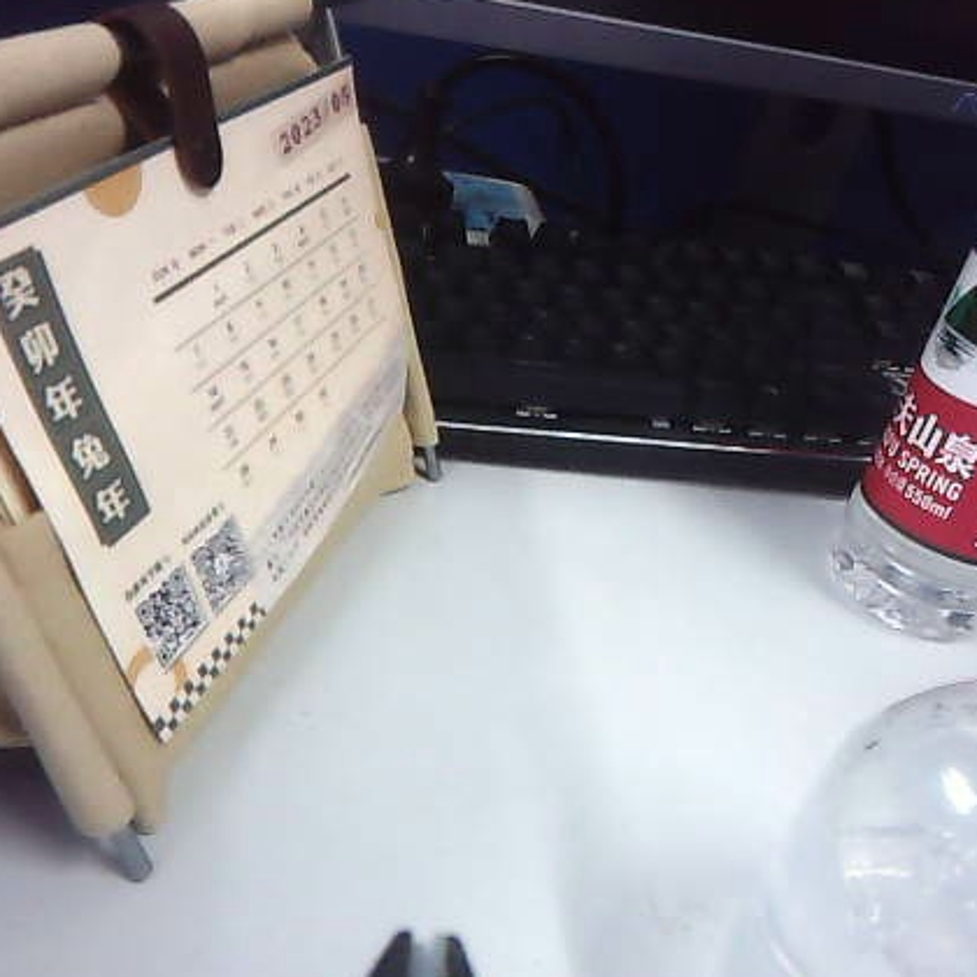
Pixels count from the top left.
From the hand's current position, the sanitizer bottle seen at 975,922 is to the right.
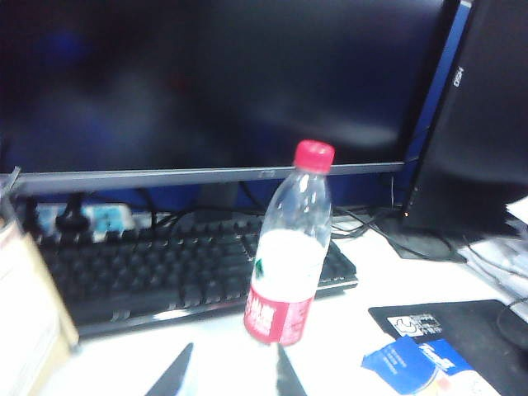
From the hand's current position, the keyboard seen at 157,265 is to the left.
